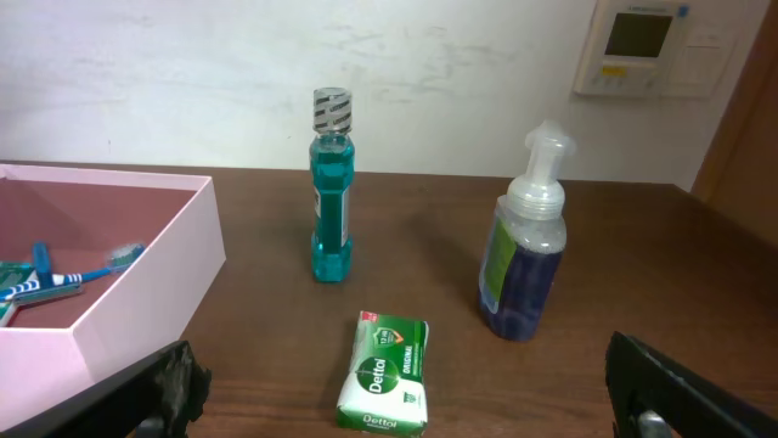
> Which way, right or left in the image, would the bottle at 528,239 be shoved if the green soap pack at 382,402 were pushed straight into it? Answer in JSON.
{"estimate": "right"}
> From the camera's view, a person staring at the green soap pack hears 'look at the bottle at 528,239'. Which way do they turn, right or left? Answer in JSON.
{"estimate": "right"}
